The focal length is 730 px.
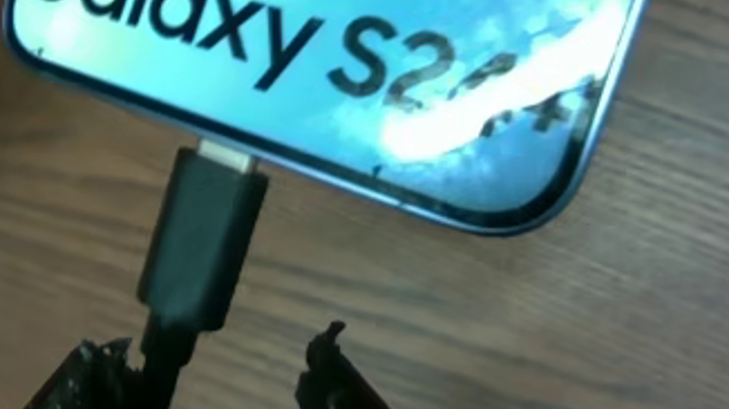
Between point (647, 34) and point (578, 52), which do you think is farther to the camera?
point (647, 34)

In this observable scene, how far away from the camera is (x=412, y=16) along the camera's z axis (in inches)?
3.10

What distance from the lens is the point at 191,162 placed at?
88 mm

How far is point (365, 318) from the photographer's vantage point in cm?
28.3

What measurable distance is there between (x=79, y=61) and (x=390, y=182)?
42 millimetres

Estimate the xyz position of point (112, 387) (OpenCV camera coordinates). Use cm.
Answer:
(-2.9, 2.1, 8.2)

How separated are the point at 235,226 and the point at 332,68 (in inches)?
0.88

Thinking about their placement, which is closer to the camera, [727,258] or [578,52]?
[578,52]

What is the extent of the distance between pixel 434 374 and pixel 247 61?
0.694 ft

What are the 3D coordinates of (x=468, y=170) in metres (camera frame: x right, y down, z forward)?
(0.010, -0.004, 0.077)

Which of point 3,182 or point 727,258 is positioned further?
point 3,182

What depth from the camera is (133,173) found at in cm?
31.1

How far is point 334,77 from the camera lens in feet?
0.263

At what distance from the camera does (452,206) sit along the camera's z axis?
0.255 feet

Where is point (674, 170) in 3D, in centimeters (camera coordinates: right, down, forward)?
(10.3, -1.2, 26.9)

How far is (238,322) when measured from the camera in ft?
0.961

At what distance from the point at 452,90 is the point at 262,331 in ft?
0.745

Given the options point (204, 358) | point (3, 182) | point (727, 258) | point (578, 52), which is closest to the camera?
point (578, 52)

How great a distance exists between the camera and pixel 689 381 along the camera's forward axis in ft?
0.856

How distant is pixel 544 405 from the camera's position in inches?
10.56

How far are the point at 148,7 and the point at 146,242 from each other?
0.234 m

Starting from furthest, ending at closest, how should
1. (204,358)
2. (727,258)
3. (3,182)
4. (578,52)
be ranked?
(3,182) → (204,358) → (727,258) → (578,52)
